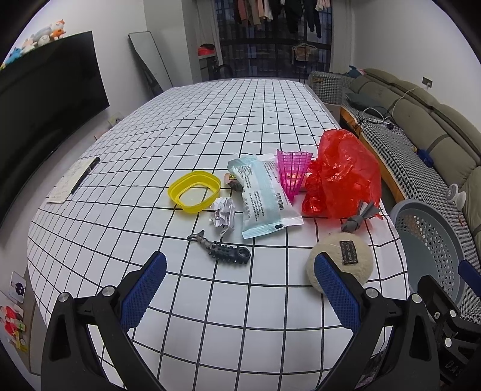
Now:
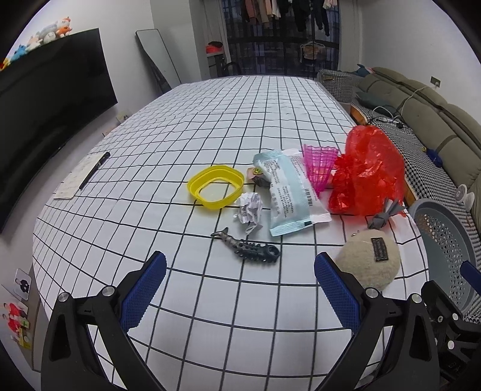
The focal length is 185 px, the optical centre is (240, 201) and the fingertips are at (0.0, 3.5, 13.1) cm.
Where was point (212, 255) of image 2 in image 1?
[189, 256]
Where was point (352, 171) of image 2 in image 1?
[321, 176]
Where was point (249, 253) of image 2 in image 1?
[220, 254]
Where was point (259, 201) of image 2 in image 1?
[232, 206]
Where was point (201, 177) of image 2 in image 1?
[182, 182]
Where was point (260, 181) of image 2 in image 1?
[237, 186]
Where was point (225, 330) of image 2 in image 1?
[198, 326]
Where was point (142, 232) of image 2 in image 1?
[127, 235]
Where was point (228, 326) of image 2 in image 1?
[201, 322]
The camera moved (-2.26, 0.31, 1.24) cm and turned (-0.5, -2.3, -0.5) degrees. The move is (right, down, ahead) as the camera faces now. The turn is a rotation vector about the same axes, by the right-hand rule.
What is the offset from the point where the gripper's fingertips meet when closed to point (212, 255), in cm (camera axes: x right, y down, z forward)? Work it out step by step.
Same point in image 1: (189, 256)
Lens distortion: too large to triangulate
Depth ≈ 19.6 cm
Right of the camera ≈ -3.1 cm
Down from the camera ≈ 6.0 cm
From the fingertips = (right, down, depth) - fingertips = (-3.1, 6.0, 19.6) - (0.0, 3.5, 13.1) = (-3.1, 2.5, 6.5) cm
Between the fingers? no
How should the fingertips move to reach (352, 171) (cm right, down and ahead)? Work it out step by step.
Same point in image 1: (321, 176)
Lens distortion: too large to triangulate
Depth ≈ 16.6 cm
Right of the camera ≈ 11.6 cm
Down from the camera ≈ -3.1 cm
From the fingertips = (right, down, depth) - fingertips = (11.6, -3.1, 16.6) - (0.0, 3.5, 13.1) = (11.6, -6.6, 3.5) cm
Between the fingers? no
